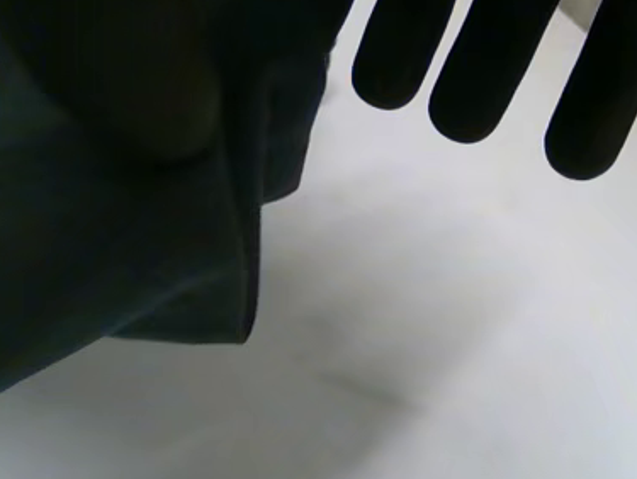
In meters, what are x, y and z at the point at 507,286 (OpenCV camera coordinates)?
(0.087, 0.021, 0.307)

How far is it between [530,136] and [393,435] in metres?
0.254

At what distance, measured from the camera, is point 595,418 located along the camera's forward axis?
0.278 meters

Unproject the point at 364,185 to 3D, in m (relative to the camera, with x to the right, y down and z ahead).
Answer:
(0.021, -0.025, 0.306)

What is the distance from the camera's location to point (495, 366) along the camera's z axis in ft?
0.887

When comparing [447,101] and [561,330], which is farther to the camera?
[561,330]

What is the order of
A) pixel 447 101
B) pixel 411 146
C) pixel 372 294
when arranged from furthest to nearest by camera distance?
pixel 411 146
pixel 372 294
pixel 447 101

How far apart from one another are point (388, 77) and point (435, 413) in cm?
13.7

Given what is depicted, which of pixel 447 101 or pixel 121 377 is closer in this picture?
pixel 447 101

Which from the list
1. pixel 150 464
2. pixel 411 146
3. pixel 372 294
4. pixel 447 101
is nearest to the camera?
pixel 447 101

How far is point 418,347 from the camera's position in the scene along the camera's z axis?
259 mm

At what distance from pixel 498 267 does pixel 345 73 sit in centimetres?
13.4

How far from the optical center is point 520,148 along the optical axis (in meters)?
0.398

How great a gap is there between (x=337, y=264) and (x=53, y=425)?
0.119 meters

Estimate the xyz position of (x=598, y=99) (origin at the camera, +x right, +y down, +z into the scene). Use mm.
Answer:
(57, -29, 131)

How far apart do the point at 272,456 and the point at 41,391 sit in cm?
6.7

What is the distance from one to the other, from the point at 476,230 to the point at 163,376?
175 millimetres

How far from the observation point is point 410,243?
0.968 ft

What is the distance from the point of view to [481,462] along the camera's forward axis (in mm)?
238

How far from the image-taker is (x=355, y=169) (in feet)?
1.021

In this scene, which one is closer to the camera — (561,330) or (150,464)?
(150,464)

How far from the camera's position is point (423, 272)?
28.7cm

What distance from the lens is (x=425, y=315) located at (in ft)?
0.890
